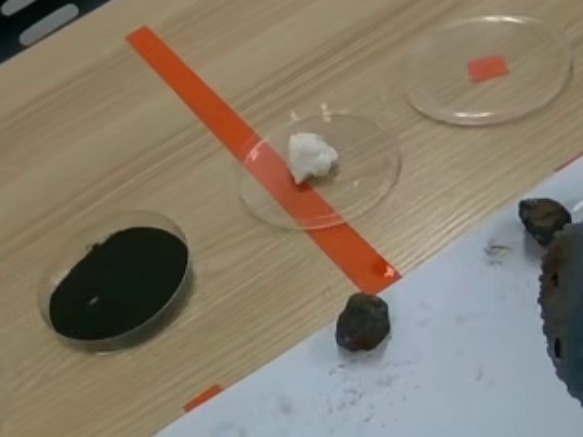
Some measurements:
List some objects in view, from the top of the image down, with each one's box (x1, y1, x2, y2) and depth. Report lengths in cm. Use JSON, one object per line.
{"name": "petri dish", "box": [398, 15, 573, 126], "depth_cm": 43.5}
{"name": "petri dish", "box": [237, 109, 401, 231], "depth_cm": 41.6}
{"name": "white lump", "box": [287, 132, 338, 185], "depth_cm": 41.6}
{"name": "dark rock", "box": [518, 198, 572, 246], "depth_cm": 33.6}
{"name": "petri dish", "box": [38, 212, 193, 353], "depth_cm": 41.7}
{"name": "black powder", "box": [48, 227, 189, 342], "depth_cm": 41.5}
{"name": "dark rock", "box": [336, 292, 390, 351], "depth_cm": 33.2}

